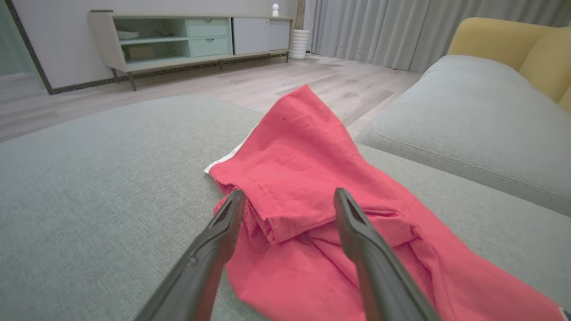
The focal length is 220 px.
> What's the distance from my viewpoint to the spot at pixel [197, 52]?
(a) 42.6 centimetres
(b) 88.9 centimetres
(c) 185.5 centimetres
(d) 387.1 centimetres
(c) 185.5 centimetres
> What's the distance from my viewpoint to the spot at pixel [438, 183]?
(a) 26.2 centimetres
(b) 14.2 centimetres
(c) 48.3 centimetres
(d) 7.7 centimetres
(a) 26.2 centimetres
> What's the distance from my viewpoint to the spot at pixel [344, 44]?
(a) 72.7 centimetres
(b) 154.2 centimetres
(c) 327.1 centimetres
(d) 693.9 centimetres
(c) 327.1 centimetres
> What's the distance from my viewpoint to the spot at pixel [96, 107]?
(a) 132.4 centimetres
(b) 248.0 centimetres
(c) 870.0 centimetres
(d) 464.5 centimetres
(a) 132.4 centimetres
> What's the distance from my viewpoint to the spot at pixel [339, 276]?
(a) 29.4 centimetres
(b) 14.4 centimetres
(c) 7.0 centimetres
(b) 14.4 centimetres
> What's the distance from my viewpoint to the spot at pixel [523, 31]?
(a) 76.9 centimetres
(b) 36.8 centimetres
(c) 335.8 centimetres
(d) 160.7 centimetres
(d) 160.7 centimetres
